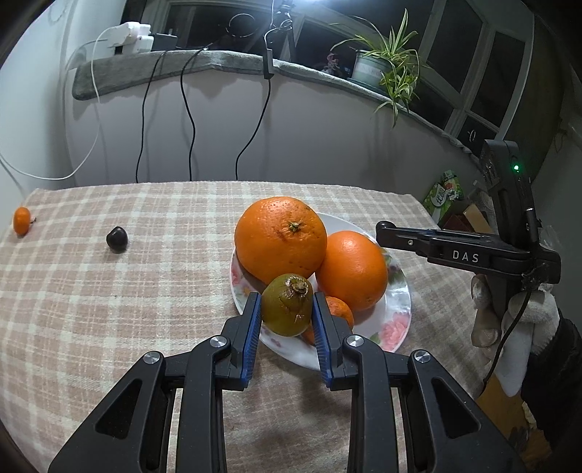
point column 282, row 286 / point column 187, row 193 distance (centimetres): 23.1
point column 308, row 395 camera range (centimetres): 14.4
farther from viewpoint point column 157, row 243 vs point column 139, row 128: point column 139, row 128
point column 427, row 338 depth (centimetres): 20.5
